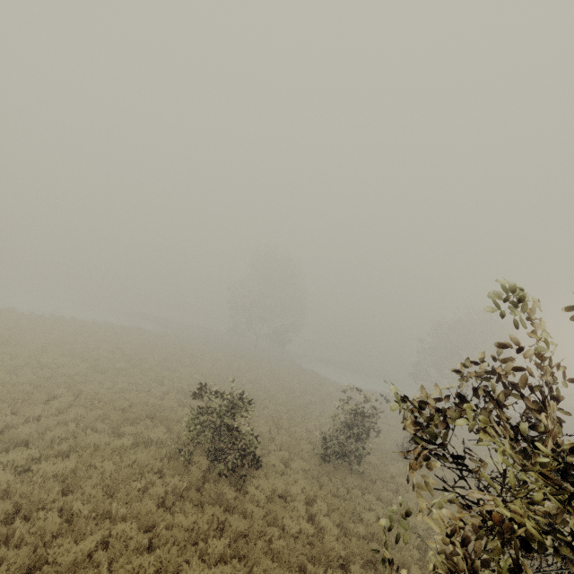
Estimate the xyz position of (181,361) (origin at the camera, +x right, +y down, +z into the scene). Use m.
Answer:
(-8.93, 6.35, 24.33)

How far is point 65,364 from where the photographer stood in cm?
1648

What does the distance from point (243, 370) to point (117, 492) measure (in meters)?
20.5

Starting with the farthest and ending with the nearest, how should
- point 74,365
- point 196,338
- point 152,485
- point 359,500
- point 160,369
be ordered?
point 196,338 > point 160,369 > point 74,365 > point 359,500 > point 152,485

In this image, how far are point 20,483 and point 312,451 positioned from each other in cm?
1113

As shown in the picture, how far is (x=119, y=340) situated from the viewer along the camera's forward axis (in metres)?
25.4

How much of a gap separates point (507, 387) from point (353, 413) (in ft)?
32.5

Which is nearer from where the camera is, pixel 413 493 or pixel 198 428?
pixel 198 428

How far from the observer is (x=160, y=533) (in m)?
7.19

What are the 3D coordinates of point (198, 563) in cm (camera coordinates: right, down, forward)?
(-197, 616, 639)

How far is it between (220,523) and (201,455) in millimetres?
3301

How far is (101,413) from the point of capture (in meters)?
11.6

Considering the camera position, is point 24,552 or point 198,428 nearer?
point 24,552

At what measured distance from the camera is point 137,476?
8.95m

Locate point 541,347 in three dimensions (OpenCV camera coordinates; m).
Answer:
(1.80, 0.43, 2.04)

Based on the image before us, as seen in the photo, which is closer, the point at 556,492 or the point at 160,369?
the point at 556,492

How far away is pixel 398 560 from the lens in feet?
26.9

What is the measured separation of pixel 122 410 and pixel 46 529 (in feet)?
25.6

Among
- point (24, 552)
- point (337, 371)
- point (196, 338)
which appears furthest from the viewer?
point (337, 371)
